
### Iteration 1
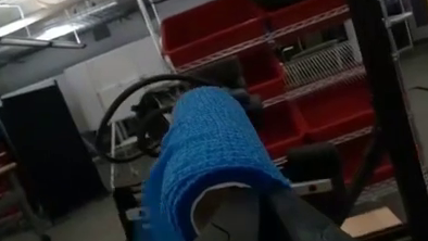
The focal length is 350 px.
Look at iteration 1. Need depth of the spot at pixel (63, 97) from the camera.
About 4.59 metres.

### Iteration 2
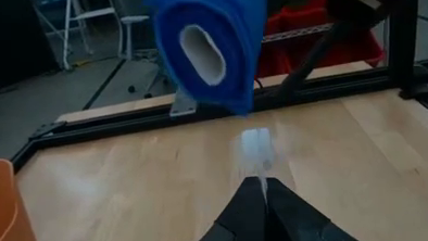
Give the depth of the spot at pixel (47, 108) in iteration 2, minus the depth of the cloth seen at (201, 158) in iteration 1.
3.25 metres.

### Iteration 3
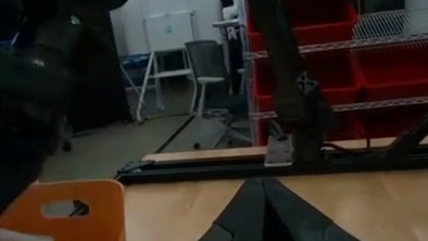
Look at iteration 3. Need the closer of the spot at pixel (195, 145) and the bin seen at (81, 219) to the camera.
The bin seen at (81, 219).
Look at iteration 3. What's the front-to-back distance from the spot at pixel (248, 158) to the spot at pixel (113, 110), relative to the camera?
About 3.88 metres.

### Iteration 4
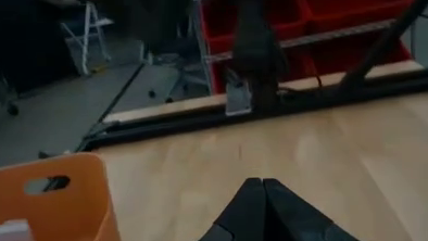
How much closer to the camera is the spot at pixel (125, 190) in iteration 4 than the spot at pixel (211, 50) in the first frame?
1.29 metres.
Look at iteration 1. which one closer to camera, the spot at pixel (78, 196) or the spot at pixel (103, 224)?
The spot at pixel (103, 224).
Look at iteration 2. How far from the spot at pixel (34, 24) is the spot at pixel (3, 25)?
About 0.34 metres.
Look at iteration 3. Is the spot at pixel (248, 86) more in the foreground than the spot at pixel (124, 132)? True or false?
True.
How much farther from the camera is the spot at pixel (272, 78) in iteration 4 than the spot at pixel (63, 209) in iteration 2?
0.15 metres.
